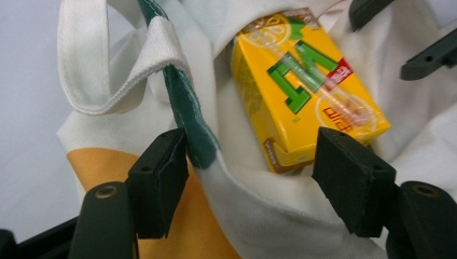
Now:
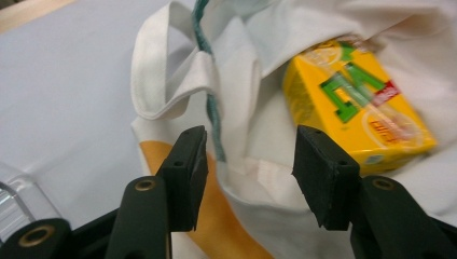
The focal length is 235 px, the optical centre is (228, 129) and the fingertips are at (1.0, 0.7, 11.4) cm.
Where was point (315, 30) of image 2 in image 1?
[257, 2]
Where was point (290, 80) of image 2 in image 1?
[237, 66]
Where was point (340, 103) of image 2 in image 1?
[290, 89]
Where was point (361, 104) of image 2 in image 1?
[313, 89]
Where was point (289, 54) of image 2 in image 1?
[232, 32]
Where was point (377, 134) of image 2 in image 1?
[331, 122]
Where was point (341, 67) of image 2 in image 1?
[290, 47]
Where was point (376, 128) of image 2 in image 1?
[330, 116]
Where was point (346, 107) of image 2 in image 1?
[297, 94]
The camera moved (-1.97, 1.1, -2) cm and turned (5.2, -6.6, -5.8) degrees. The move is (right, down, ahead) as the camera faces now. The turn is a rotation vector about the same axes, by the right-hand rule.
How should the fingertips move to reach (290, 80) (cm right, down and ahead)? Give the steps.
Same point in image 1: (237, 66)
Lens distortion: small
Corrected for the turn = (237, 66) rotated by (-5.2, 6.6, 5.8) degrees = (269, 90)
Disparity in x = 269 − 290 = -21 px
Pixels from centre = 269 − 228 = 41 px
Depth = (focal length × move right − pixels from centre × move ahead) ÷ disparity = (235 × (-1.97) − 41 × (-2)) ÷ (-21) = (-462.95 − (-82)) ÷ (-21) = -380.95 ÷ (-21) = 18.1 cm
Right of the camera = (x − centre x) × depth ÷ focal length = (290 − 228) × 18.1 ÷ 235 = 4.8 cm
Down from the camera = (y − centre y) × depth ÷ focal length = (80 − 129) × 18.1 ÷ 235 = -3.8 cm
From the fingertips = (right, down, depth) − fingertips = (4.8, -3.8, 18.1) − (1.0, 0.7, 11.4) = (3.8, -4.5, 6.7) cm
Between the fingers? no
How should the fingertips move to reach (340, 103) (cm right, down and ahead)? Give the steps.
Same point in image 1: (290, 89)
Lens distortion: small
Corrected for the turn = (290, 89) rotated by (-5.2, 6.6, 5.8) degrees = (322, 118)
Disparity in x = 322 − 340 = -18 px
Pixels from centre = 322 − 228 = 94 px
Depth = (focal length × move right − pixels from centre × move ahead) ÷ disparity = (235 × (-1.97) − 94 × (-2)) ÷ (-18) = (-462.95 − (-188)) ÷ (-18) = -274.95 ÷ (-18) = 15.3 cm
Right of the camera = (x − centre x) × depth ÷ focal length = (340 − 228) × 15.3 ÷ 235 = 7.3 cm
Down from the camera = (y − centre y) × depth ÷ focal length = (103 − 129) × 15.3 ÷ 235 = -1.7 cm
From the fingertips = (right, down, depth) − fingertips = (7.3, -1.7, 15.3) − (1.0, 0.7, 11.4) = (6.3, -2.4, 3.9) cm
Between the fingers? no
